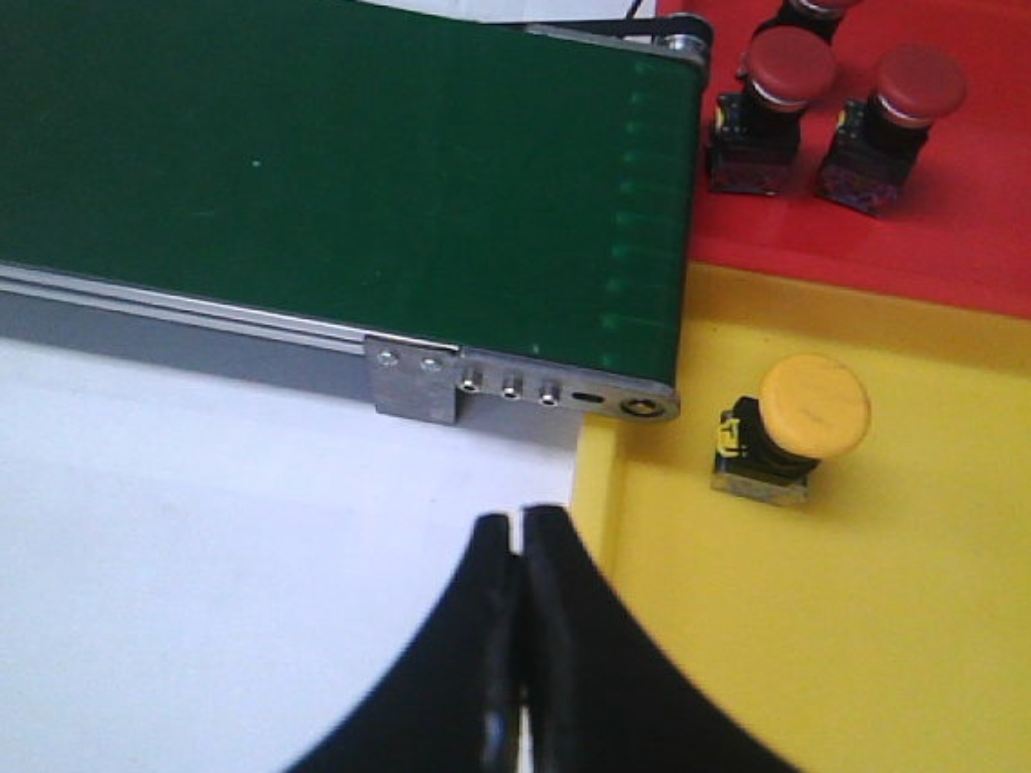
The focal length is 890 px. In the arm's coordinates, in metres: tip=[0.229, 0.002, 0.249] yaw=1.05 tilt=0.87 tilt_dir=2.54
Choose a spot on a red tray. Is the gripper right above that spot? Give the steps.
Red tray: pixel (993, 231)
Going straight down, the gripper lands at: (480, 744)
Gap right in the image ≈ 0.245 m
Gap up in the image ≈ 0.221 m
Image right, in the arm's axes = (cos(yaw), sin(yaw)) = (cos(1.05), sin(1.05)) = (0.498, 0.867)
Image up, in the arm's axes = (-sin(yaw), cos(yaw)) = (-0.867, 0.498)
Move = gap right × image right + gap up × image up = 0.245 × (0.498, 0.867) + 0.221 × (-0.867, 0.498) = (-0.070, 0.322) m
Target = tip + move = (0.229, 0.002) + (-0.070, 0.322) = (0.159, 0.324) m
Distance to move = √((-0.070)² + 0.322²) = 0.330 m
Lined up (within 0.02 m)? 0.330 ≥ 0.02, so no
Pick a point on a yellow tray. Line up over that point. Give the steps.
Yellow tray: pixel (895, 628)
Going straight down, the gripper lands at: (480, 744)
Gap right in the image ≈ 0.158 m
Gap up in the image ≈ 0.039 m
Image right, in the arm's axes = (cos(yaw), sin(yaw)) = (cos(1.05), sin(1.05)) = (0.498, 0.867)
Image up, in the arm's axes = (-sin(yaw), cos(yaw)) = (-0.867, 0.498)
Move = gap right × image right + gap up × image up = 0.158 × (0.498, 0.867) + 0.039 × (-0.867, 0.498) = (0.045, 0.156) m
Target = tip + move = (0.229, 0.002) + (0.045, 0.156) = (0.274, 0.158) m
Distance to move = √(0.045² + 0.156²) = 0.162 m
Lined up already (within 0.02 m)? 0.162 ≥ 0.02, so no
